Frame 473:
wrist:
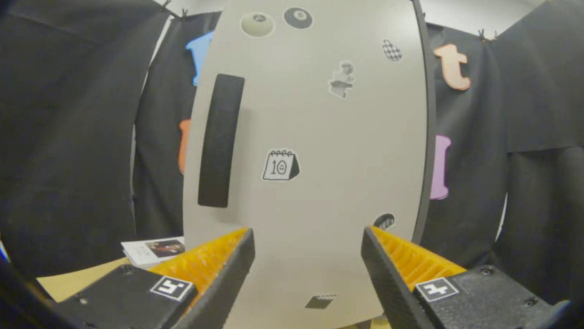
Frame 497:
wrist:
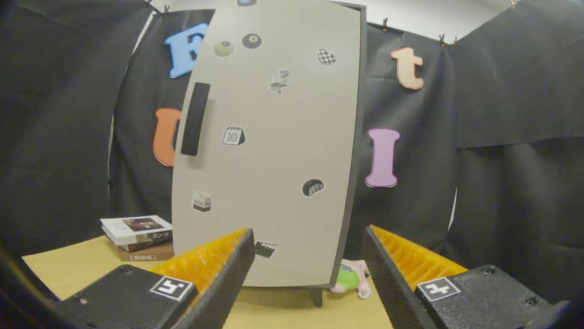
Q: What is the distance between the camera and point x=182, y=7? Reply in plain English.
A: Point x=182, y=7 appears at a camera distance of 117.2 centimetres.
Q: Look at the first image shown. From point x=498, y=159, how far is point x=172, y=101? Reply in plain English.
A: Measured in 3D, the distance from point x=498, y=159 to point x=172, y=101 is 158.2 centimetres.
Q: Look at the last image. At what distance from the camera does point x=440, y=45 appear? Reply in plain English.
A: Point x=440, y=45 lies at roughly 95.4 centimetres from the camera.
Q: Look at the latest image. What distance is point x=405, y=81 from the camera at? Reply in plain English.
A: Seen from the camera, point x=405, y=81 lies at a depth of 99.2 centimetres.
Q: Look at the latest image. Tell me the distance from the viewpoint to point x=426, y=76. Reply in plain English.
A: Point x=426, y=76 sits 98.3 centimetres from the camera.
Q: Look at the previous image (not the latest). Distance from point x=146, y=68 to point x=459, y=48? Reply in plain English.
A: The straight-line distance between point x=459, y=48 and point x=146, y=68 is 161.9 centimetres.
